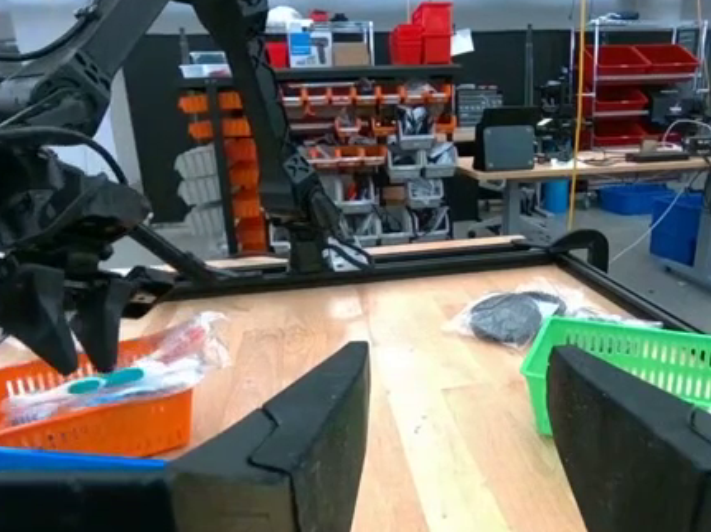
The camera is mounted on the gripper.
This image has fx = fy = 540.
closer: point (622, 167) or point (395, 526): Point (395, 526)
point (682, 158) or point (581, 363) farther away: Point (682, 158)
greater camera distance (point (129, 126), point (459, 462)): Point (129, 126)
